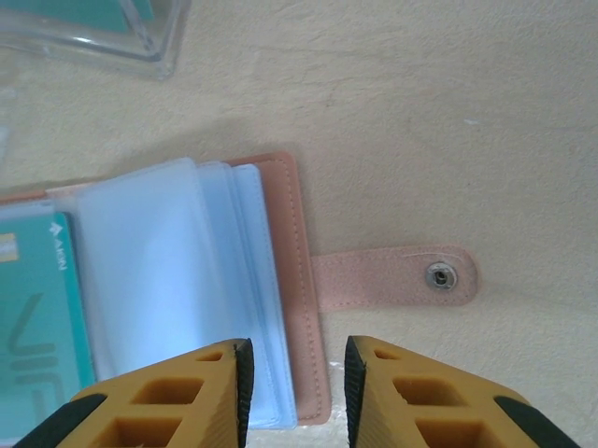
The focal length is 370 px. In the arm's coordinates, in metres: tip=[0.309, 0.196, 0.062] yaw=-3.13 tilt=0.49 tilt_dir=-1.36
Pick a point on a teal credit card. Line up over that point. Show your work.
Teal credit card: at (47, 368)
Spot straight below the gripper: (313, 311)
Error right in the image: about -0.104 m
Error up in the image: about -0.023 m
Image right, in the arm's axes = (cos(yaw), sin(yaw)) = (cos(-3.13), sin(-3.13)) = (-1.000, -0.012)
Image up, in the arm's axes = (-sin(yaw), cos(yaw)) = (0.012, -1.000)
Move = error right * image right + error up * image up = -0.104 * (-1.000, -0.012) + (-0.023) * (0.012, -1.000) = (0.104, 0.024) m
Goal = tip + move = (0.309, 0.196) + (0.104, 0.024) = (0.413, 0.220) m
Length of the move = sqrt(0.104^2 + 0.024^2) = 0.107 m
Lined up before the move (within 0.02 m)? 0.107 >= 0.02, so no
